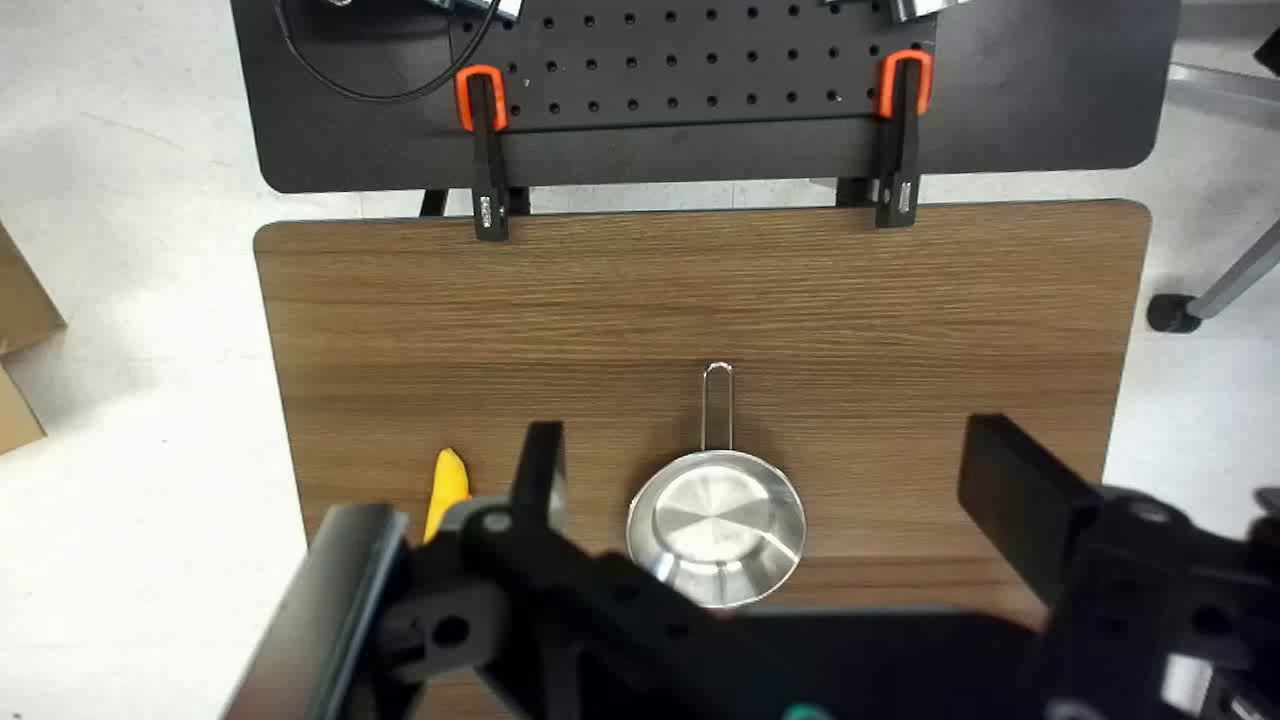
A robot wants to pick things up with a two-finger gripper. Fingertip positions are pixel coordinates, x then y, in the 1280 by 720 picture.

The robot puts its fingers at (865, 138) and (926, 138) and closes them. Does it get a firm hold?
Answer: Yes

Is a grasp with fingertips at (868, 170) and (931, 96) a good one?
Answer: No

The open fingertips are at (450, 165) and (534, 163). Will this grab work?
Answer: Yes

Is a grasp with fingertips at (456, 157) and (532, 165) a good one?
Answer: Yes

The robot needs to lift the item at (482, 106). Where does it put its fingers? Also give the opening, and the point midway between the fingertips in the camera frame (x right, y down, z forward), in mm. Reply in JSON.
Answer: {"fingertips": [[464, 153], [522, 153]], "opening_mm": 38, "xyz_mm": [-96, -135, 474]}

